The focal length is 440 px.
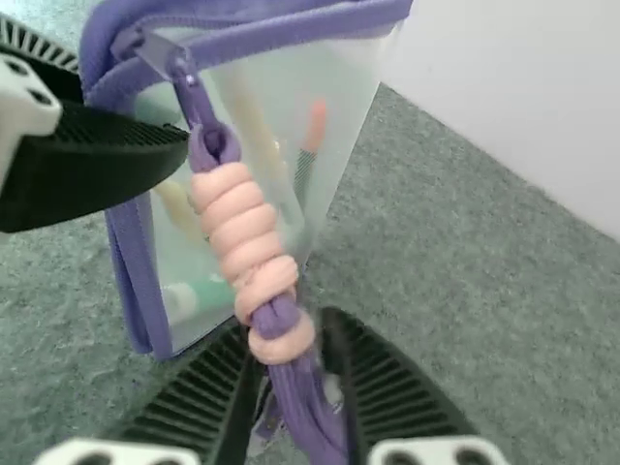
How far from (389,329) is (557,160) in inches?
10.10

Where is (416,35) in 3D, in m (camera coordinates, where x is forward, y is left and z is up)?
(0.441, -0.097, 0.199)

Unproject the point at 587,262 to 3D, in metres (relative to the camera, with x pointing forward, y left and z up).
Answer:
(0.409, -0.250, -0.027)

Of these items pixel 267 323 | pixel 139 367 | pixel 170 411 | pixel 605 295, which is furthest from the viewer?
pixel 605 295

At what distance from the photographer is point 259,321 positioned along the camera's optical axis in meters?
0.103

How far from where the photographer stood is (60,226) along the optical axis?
294mm

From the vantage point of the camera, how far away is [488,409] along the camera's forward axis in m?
0.301

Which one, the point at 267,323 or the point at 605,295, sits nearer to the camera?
the point at 267,323

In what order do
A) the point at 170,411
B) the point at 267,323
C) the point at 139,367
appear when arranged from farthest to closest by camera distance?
the point at 139,367
the point at 267,323
the point at 170,411

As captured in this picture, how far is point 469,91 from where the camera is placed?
0.442m

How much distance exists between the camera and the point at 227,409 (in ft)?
0.280

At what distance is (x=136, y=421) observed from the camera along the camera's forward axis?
0.252 ft

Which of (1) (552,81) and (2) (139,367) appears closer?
(2) (139,367)

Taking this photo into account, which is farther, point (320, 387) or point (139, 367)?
point (139, 367)

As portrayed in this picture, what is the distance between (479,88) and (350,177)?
6.56 inches

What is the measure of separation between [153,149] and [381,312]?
23.6 centimetres

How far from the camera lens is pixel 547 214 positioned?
0.431 meters

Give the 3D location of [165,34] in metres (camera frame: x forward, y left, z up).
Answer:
(0.120, 0.042, 0.054)

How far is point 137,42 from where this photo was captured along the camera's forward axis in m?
0.114

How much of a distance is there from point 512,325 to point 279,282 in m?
0.298

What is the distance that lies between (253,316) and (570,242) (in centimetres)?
40.2

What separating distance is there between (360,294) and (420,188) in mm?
134

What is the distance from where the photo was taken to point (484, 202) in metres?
0.416
